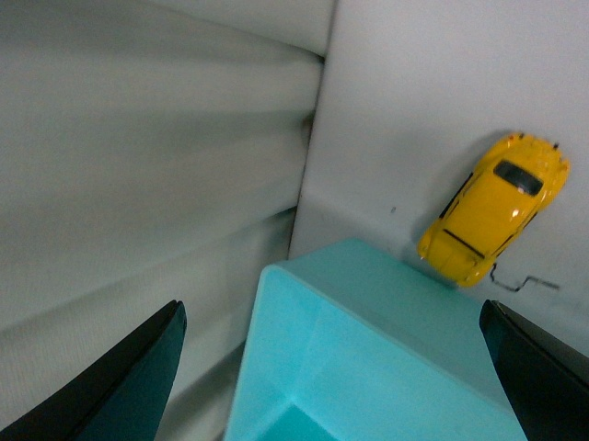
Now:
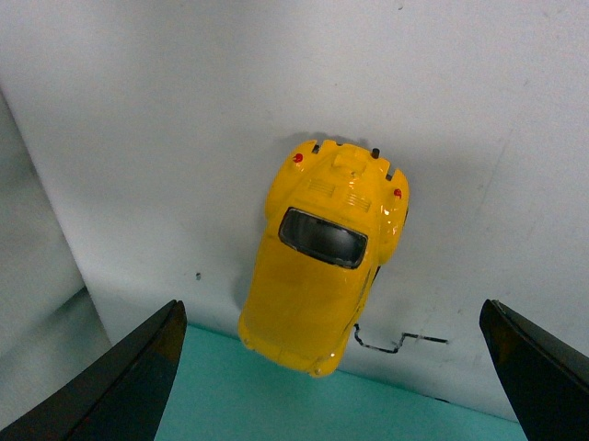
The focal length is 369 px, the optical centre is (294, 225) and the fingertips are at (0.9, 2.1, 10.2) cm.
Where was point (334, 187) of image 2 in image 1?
[531, 155]
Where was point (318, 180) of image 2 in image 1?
[522, 150]
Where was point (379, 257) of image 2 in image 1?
[541, 204]
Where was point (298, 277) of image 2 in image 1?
[497, 194]
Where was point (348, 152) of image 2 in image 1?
[541, 141]
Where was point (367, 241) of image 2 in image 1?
[542, 186]
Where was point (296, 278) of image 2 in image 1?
[496, 194]
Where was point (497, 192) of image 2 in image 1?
out of view
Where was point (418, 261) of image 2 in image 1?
[556, 225]
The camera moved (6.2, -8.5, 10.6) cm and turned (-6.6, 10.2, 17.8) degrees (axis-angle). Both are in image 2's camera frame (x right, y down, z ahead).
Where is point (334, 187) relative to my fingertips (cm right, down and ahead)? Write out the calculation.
In image 1: (531, 155)
Lens distortion: small
With the camera's turn undone = (531, 155) rotated by (6.6, -10.2, -17.8) degrees = (418, 61)
Parallax in y = 61 - 187 = -126 px
Pixels from centre = 61 - 225 = -164 px
Depth = (focal length · move down - pixels from centre · move ahead) / parallax = (369 · (-8.5) - (-164) · 10.6) / (-126) = (-3136.5 - (-1738.4)) / (-126) = -1398.1 / (-126) = 11.1 cm
Right of the camera = (x - centre x) · depth / focal length = (334 - 294) · 11.1 / 369 = 1.2 cm
Down from the camera = (y - centre y) · depth / focal length = (187 - 225) · 11.1 / 369 = -1.1 cm
Offset = (right, down, depth) - fingertips = (1.2, -1.1, 11.1) - (0.9, 2.1, 10.2) = (0.3, -3.2, 0.9) cm
Is that point where the fingertips would close? no
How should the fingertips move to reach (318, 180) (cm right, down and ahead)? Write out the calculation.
In image 1: (522, 150)
Lens distortion: small
With the camera's turn undone = (522, 150) rotated by (6.6, -10.2, -17.8) degrees = (410, 59)
Parallax in y = 59 - 180 = -121 px
Pixels from centre = 59 - 225 = -166 px
Depth = (focal length · move down - pixels from centre · move ahead) / parallax = (369 · (-8.5) - (-166) · 10.6) / (-121) = (-3136.5 - (-1759.6)) / (-121) = -1376.9 / (-121) = 11.4 cm
Right of the camera = (x - centre x) · depth / focal length = (318 - 294) · 11.4 / 369 = 0.7 cm
Down from the camera = (y - centre y) · depth / focal length = (180 - 225) · 11.4 / 369 = -1.4 cm
Offset = (right, down, depth) - fingertips = (0.7, -1.4, 11.4) - (0.9, 2.1, 10.2) = (-0.2, -3.5, 1.2) cm
Is that point where the fingertips would close? no
